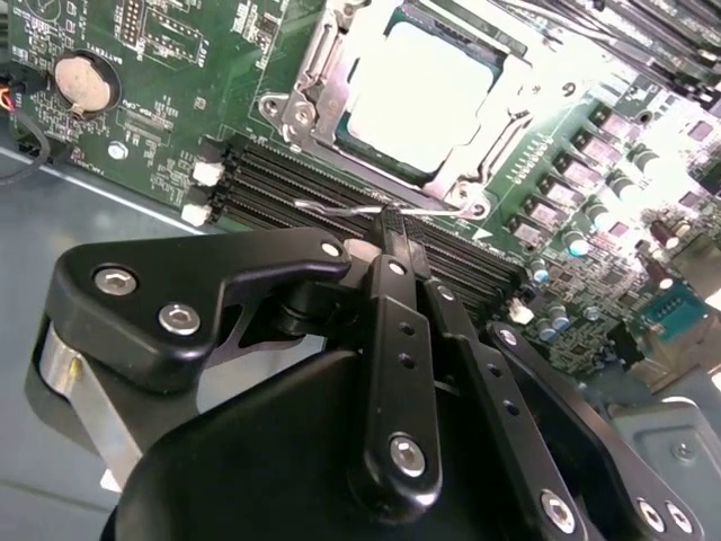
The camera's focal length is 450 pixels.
1. The round coin battery located at (82, 85) is less than 37 cm from camera, true? Format: JSON
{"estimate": true}
2. Give me the range from the camera to the cpu located at (423, 91). In cm, please. Format: JSON
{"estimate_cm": 15.6}
3. what depth is point (152, 106) at
In cm, please. Format: JSON
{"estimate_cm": 17.4}
4. Where along the depth axis is point (127, 63), counting from the camera, in cm? Format: JSON
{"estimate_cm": 16.5}
